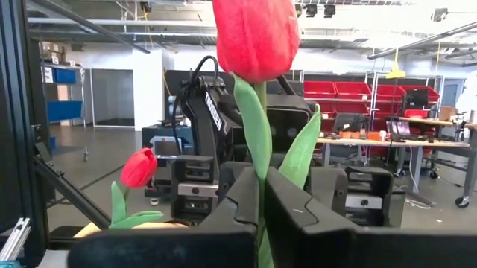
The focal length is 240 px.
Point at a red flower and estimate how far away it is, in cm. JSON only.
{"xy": [138, 172], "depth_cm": 25.1}
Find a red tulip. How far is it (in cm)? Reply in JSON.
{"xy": [257, 23], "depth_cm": 8.2}
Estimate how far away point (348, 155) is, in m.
3.649
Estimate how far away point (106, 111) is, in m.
5.002
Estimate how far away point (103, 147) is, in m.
4.555
